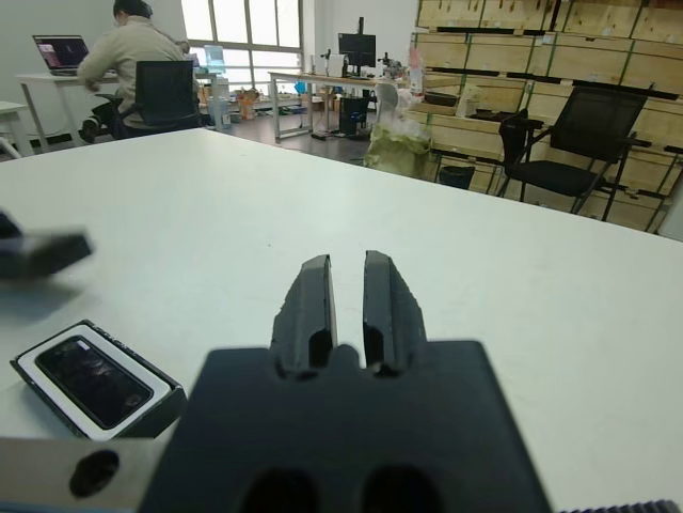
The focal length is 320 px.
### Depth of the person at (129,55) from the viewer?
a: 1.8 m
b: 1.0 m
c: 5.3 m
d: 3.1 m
a

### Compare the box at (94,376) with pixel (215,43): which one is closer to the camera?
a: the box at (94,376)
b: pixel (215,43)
a

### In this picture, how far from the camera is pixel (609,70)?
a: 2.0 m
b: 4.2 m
a

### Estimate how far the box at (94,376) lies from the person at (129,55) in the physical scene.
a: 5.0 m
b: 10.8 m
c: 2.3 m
c

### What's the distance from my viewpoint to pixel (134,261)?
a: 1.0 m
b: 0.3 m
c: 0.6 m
b

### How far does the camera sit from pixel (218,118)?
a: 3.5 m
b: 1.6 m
a

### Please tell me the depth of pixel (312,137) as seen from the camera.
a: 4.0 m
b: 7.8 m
a

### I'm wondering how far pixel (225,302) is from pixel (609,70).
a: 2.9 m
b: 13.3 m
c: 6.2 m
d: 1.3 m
a

